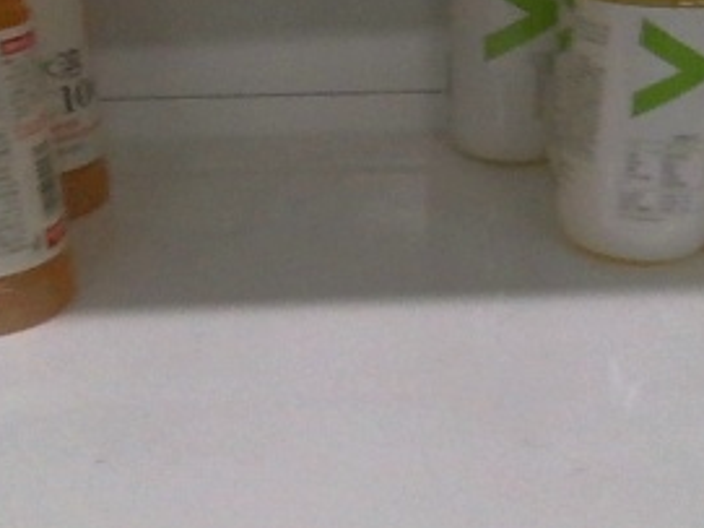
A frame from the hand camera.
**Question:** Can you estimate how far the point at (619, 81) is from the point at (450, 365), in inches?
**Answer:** Straight line: 4.8 in.

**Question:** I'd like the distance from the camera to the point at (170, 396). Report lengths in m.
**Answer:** Close to 0.337 m.

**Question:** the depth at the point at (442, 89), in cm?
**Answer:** Somewhere near 56.9 cm.

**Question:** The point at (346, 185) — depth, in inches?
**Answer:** About 20.0 in.

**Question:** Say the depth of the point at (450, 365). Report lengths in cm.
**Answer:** Around 35.1 cm.

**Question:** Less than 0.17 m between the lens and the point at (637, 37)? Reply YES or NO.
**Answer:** NO

